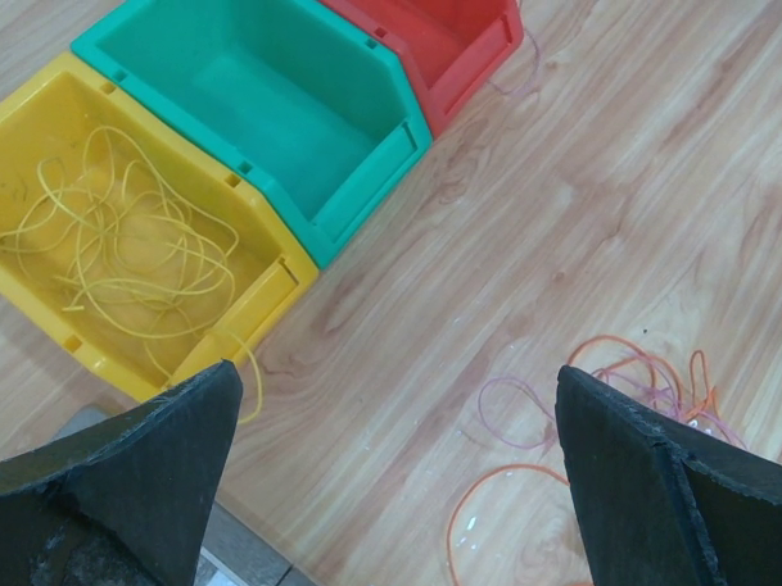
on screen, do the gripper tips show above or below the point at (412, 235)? below
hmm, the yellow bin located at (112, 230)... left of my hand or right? left
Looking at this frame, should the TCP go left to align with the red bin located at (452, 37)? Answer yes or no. no
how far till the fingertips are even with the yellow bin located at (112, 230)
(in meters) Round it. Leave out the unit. 0.18
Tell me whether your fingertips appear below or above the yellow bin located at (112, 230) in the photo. below
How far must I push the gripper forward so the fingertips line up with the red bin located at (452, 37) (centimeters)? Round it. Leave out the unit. 36
